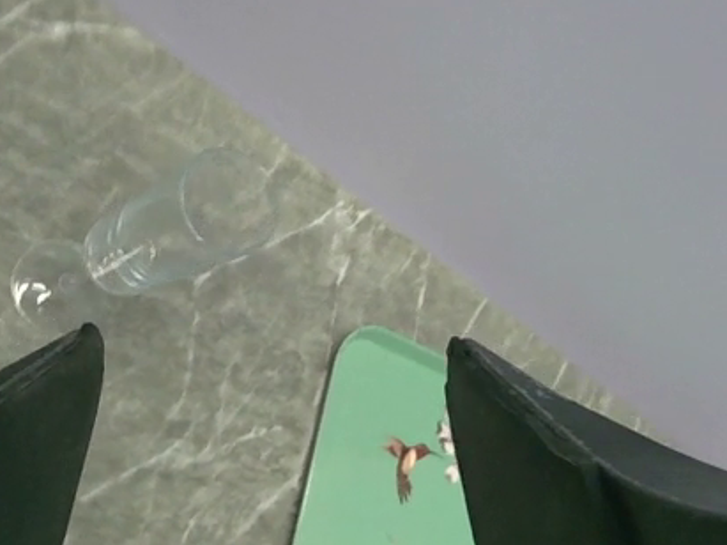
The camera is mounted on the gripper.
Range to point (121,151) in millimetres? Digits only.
515

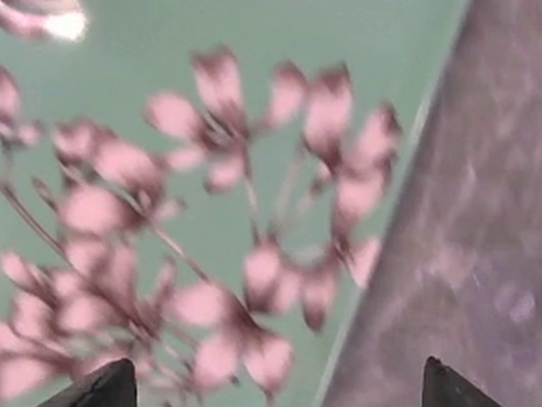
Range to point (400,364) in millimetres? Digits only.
295

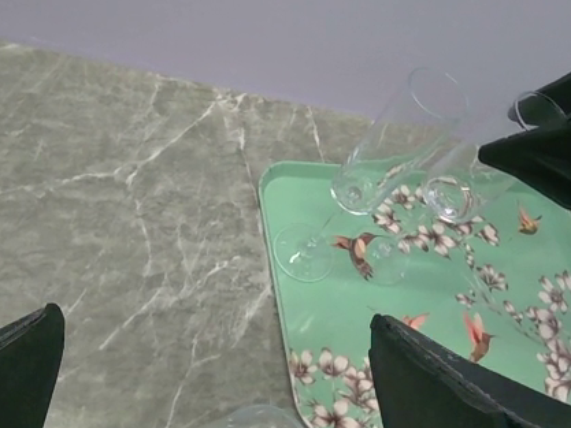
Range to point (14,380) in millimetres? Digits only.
111

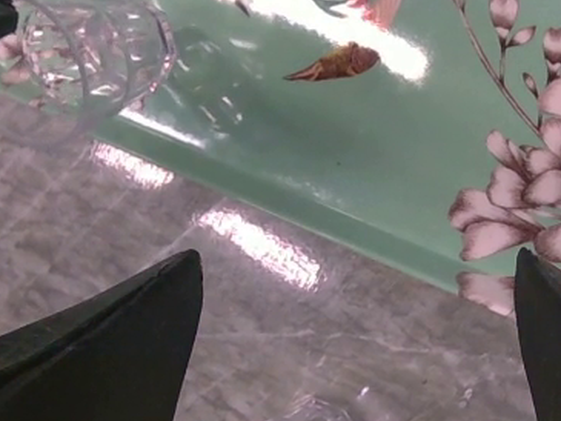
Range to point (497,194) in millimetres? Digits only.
269

